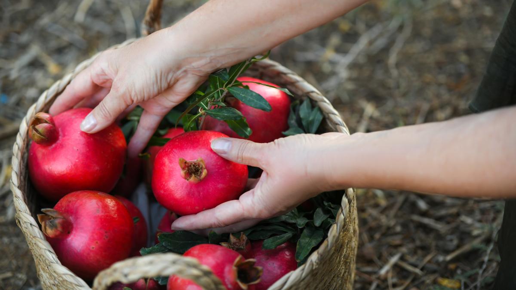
the basket handle near 158,270 ↔ the pomegranate crown near 54,223 distance:
16.8 centimeters
nearest pick (the pomegranate near 72,155, the basket handle near 158,270):
the basket handle
depth reading for the pomegranate crown near 54,223:
66.4 centimeters
the point at 472,144/the point at 183,213 farther from lens:
the point at 183,213
lens-to-point at 476,138 distance:
56.3 centimeters
